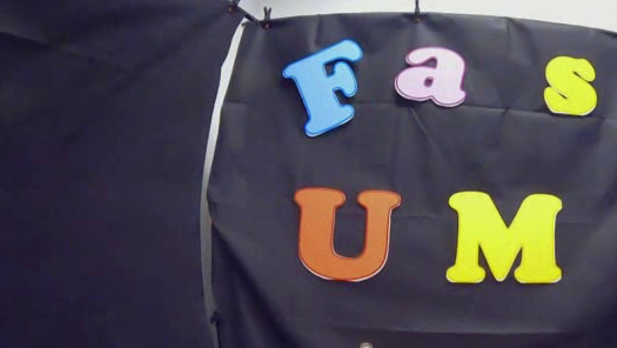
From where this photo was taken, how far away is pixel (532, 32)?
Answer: About 99.4 centimetres.
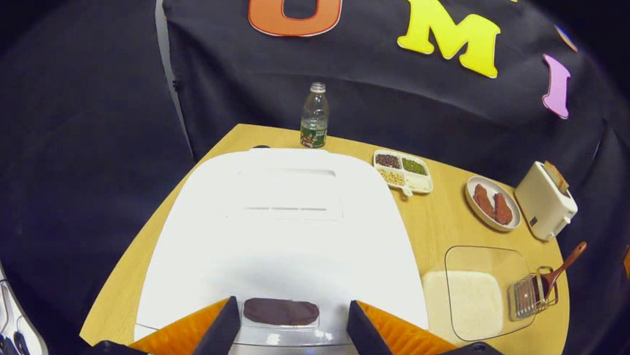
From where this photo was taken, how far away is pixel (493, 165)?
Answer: About 66.9 centimetres.
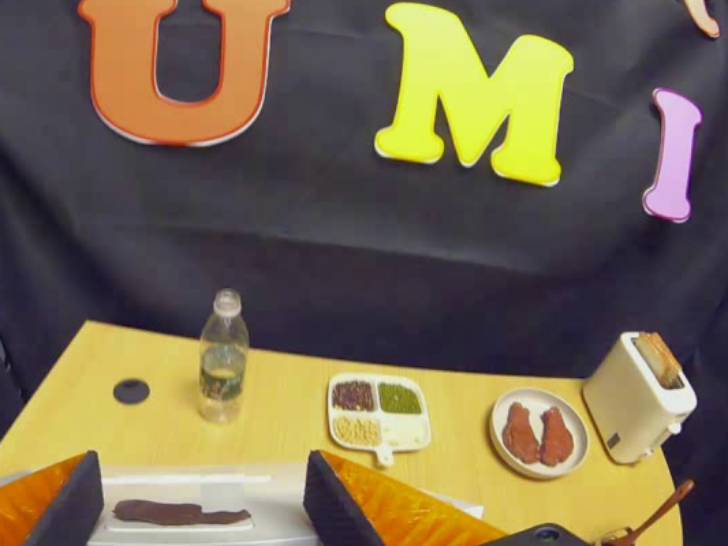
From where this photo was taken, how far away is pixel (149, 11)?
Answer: About 47.7 centimetres.
